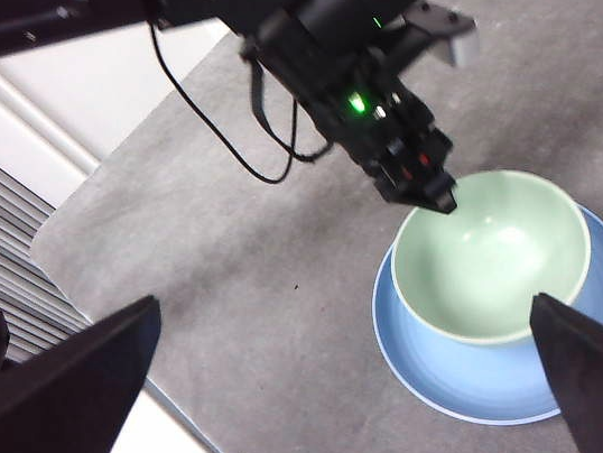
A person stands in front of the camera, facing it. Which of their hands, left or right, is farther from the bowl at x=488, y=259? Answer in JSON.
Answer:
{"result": "right"}
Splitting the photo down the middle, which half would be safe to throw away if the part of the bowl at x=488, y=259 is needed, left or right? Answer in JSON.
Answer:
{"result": "left"}
